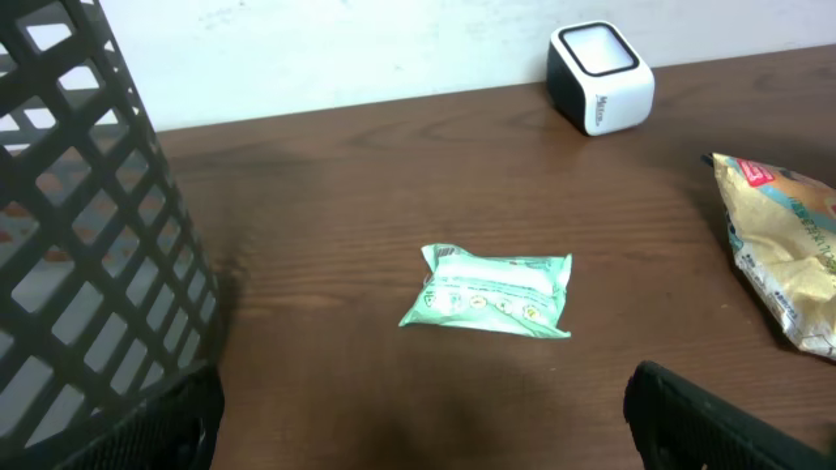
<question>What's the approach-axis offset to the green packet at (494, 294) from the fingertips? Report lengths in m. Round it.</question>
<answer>0.20</answer>
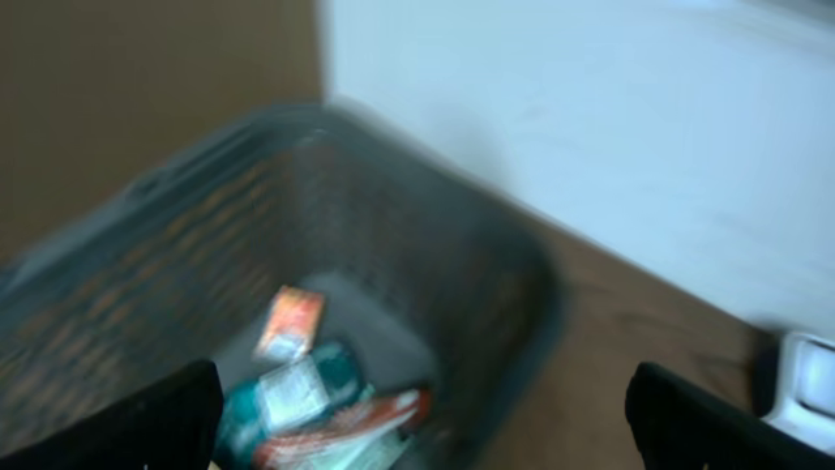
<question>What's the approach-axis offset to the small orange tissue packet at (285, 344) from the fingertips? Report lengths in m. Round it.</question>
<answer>0.30</answer>
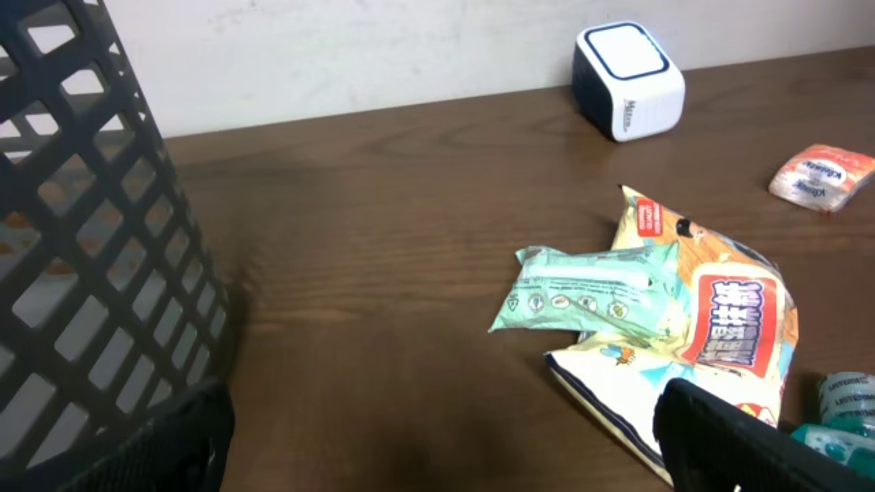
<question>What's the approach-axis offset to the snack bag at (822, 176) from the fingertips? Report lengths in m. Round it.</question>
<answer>0.29</answer>
